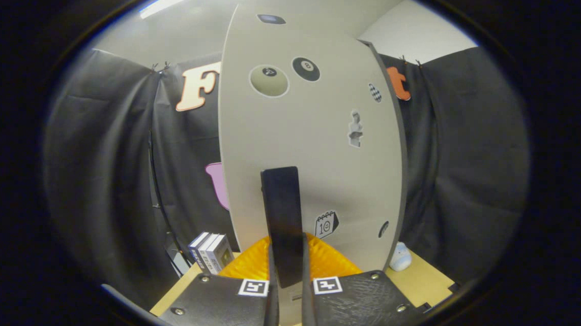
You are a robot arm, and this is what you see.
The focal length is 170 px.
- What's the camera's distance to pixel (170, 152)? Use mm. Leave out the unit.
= 694
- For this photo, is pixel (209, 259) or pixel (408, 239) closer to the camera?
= pixel (209, 259)
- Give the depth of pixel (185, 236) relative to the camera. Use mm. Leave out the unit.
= 690
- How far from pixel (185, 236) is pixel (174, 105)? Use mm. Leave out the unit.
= 824
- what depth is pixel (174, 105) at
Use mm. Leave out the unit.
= 704
